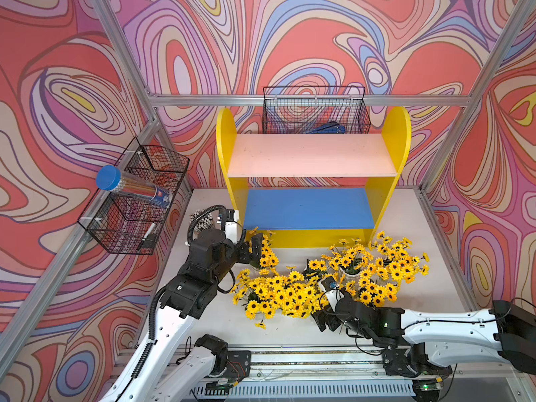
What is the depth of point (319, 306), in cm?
70.9
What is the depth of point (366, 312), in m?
0.59
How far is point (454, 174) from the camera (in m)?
1.04
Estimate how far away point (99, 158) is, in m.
0.70
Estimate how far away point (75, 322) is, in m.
0.62
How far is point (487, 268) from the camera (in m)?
0.85
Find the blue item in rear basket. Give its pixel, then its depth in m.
(334, 127), 0.878 m
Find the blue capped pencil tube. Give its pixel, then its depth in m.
(109, 178), 0.640 m
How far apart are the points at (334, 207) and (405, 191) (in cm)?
50.9
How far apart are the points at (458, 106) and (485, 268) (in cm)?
60.3
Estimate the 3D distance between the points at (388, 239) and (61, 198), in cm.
93.7
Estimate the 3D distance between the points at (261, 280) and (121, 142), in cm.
62.0
